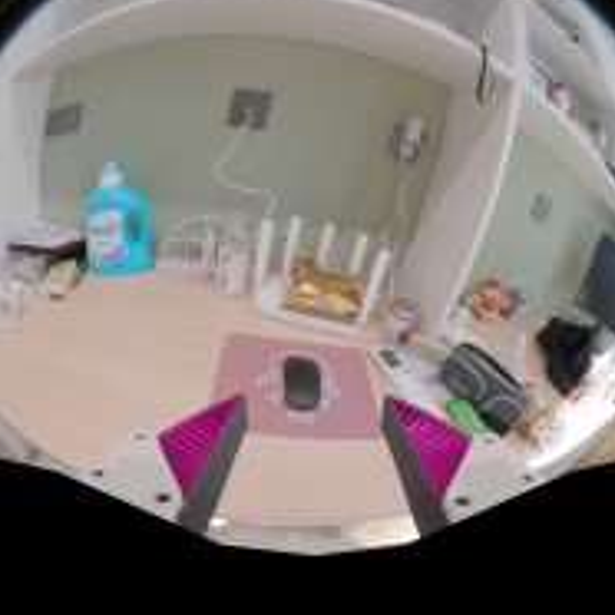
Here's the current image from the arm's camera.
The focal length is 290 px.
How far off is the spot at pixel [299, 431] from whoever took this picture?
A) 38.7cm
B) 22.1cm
A) 38.7cm
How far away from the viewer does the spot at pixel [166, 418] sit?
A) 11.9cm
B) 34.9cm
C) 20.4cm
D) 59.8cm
B) 34.9cm
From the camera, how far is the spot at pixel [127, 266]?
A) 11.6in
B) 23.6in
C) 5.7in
B) 23.6in
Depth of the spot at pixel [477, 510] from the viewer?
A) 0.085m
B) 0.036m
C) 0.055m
C) 0.055m
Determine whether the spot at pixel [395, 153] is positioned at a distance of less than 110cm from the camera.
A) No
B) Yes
B) Yes
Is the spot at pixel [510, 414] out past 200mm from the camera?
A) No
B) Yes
B) Yes
